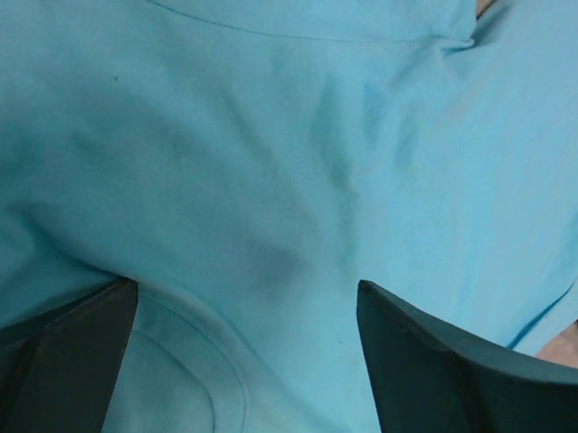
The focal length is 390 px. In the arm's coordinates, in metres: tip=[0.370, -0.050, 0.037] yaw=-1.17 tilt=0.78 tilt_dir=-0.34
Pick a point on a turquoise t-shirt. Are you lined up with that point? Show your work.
Turquoise t-shirt: pixel (241, 156)
Where the gripper would land if lowered vertically: (211, 263)
Gap right in the picture: about 0.015 m
Gap up in the picture: about 0.046 m
Picture right, in the arm's axes = (cos(yaw), sin(yaw)) = (cos(-1.17), sin(-1.17)) = (0.390, -0.921)
Picture up, in the arm's axes = (-sin(yaw), cos(yaw)) = (0.921, 0.390)
Move = gap right * picture right + gap up * picture up = 0.015 * (0.390, -0.921) + 0.046 * (0.921, 0.390) = (0.048, 0.004) m
Target = tip + move = (0.370, -0.050) + (0.048, 0.004) = (0.418, -0.046) m
Length of the move = sqrt(0.048^2 + 0.004^2) = 0.048 m
Lined up (within 0.02 m)? 0.048 >= 0.02, so no
